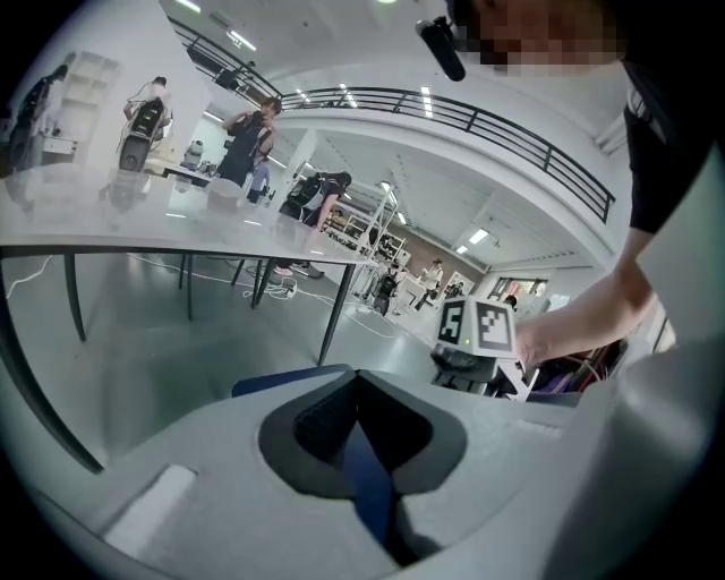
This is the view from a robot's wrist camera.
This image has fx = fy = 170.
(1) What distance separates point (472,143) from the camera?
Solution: about 5.2 feet
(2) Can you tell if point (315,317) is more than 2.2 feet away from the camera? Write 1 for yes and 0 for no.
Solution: 1
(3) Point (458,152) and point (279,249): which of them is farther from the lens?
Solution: point (458,152)
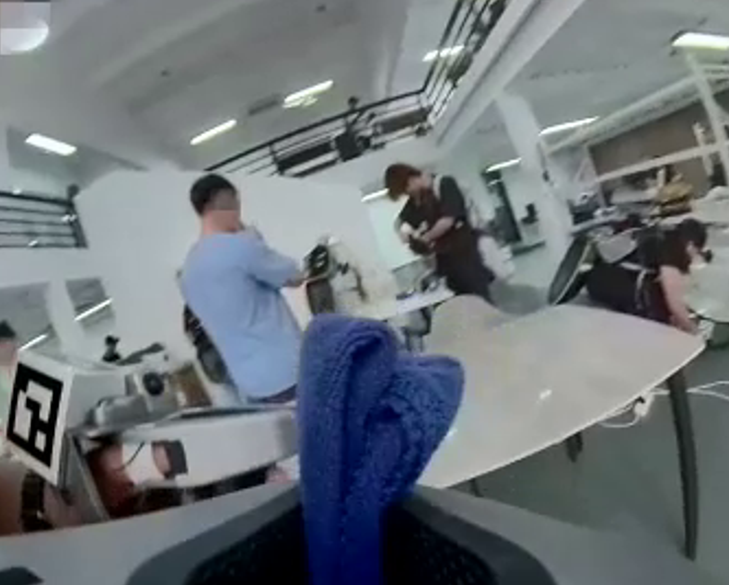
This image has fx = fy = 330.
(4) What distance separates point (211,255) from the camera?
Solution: about 4.1 feet
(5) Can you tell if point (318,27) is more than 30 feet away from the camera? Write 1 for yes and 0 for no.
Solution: 0
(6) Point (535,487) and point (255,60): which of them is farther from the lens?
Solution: point (255,60)
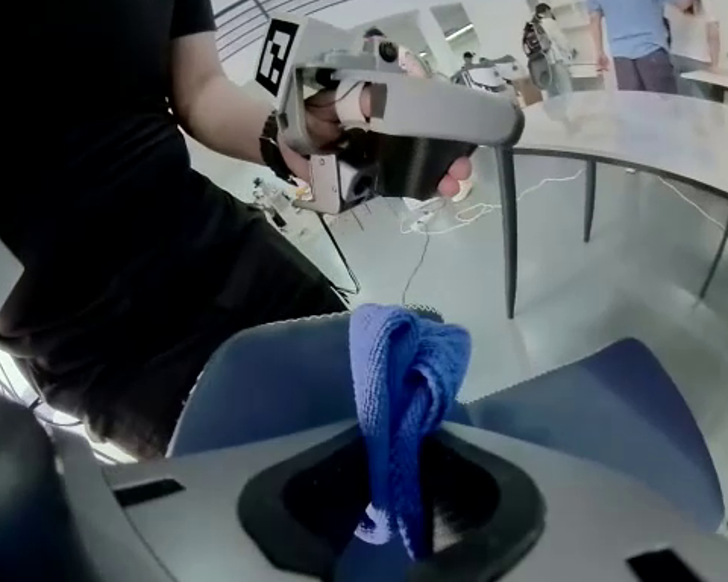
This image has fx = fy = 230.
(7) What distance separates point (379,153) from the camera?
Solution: about 0.6 feet
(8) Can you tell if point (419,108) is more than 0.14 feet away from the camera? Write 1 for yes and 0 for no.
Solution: 1
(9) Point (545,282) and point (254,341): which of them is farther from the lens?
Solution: point (545,282)
